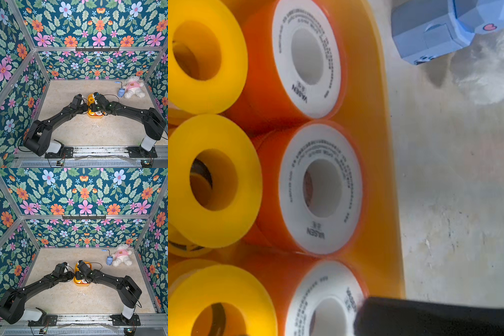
**In terms of depth, which comes first from the camera: the storage box seen at column 375, row 110 or the point at column 397, row 137?
A) the point at column 397, row 137
B) the storage box seen at column 375, row 110**
B

**Next: the point at column 480, row 76 or the point at column 188, row 309, which is closer to the camera?
A) the point at column 480, row 76
B) the point at column 188, row 309**
B

**how far the point at column 479, row 279 from the storage box seen at column 375, row 110
A) 512 mm
B) 752 mm
C) 349 mm**
C

**Can you tell me which is farther away, the point at column 210, row 277 or the point at column 479, row 279?
A) the point at column 210, row 277
B) the point at column 479, row 279**
B

**Say which is nearer to the lens: the point at column 254, row 98 or the point at column 223, row 274.
A) the point at column 254, row 98
B) the point at column 223, row 274**
B

**Please give distance of the point at column 254, row 98 from the point at column 188, row 309.
A) 108 mm
B) 217 mm**
A

